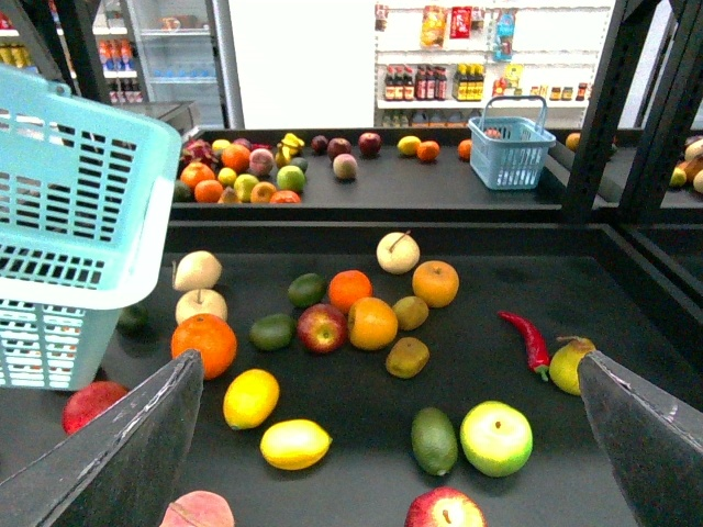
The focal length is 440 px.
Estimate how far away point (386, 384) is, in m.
0.66
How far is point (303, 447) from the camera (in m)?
0.53
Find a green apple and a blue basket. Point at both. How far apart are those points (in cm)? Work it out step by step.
Green apple: at (494, 433), depth ≈ 51.9 cm
Blue basket: at (509, 159), depth ≈ 127.7 cm
Gap in the image plane ≈ 59.2 cm
Depth gap = 127.7 − 51.9 = 75.8 cm
Distance = √(gap in the image plane² + depth gap²) = √(59.2² + 75.8²) = 96.2 cm
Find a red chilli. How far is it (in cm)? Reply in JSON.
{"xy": [538, 356], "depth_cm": 68.0}
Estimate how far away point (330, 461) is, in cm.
55.2
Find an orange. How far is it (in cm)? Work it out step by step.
Pixel: (205, 334)
Opposite edges: (178, 325), (232, 362)
Size in the image = √((232 − 178)² + (362 − 325)²) = 65 px
Actual size ≈ 9.8 cm
Distance = focal length × actual size / size in the image = 440 × 9.8 / 65 = 66.3 cm
